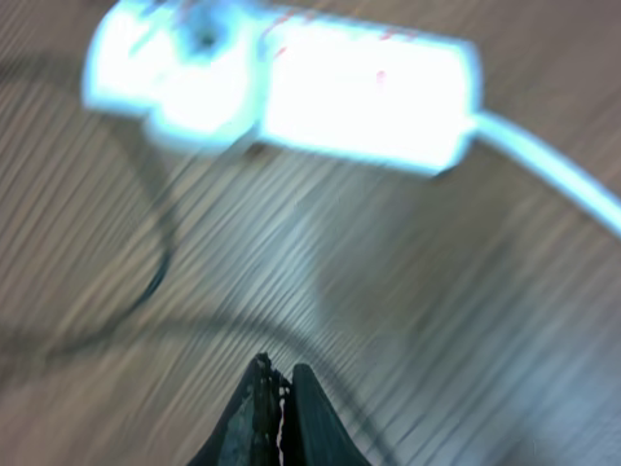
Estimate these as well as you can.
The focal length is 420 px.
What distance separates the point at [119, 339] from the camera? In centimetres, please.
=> 25.8 centimetres.
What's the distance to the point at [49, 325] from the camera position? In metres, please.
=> 0.262 metres.
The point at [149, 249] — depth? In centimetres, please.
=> 25.4 centimetres.
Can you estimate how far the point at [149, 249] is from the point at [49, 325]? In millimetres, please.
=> 86 millimetres.
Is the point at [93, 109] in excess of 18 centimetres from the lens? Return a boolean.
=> True
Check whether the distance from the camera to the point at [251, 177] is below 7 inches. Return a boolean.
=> False
